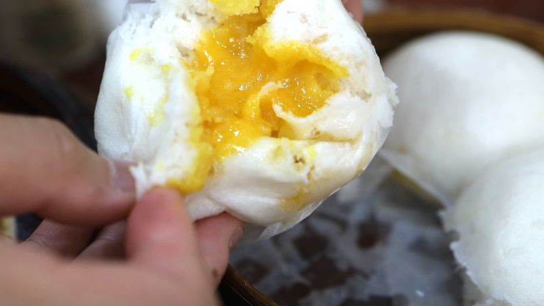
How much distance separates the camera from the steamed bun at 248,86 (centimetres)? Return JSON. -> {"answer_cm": 27.1}
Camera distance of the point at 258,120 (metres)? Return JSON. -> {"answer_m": 0.266}
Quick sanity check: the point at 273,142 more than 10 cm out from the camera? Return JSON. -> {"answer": true}
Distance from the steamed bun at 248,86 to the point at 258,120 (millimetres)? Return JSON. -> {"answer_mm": 9}
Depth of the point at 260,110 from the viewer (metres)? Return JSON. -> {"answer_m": 0.267}
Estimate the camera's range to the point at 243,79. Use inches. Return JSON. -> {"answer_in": 10.7}
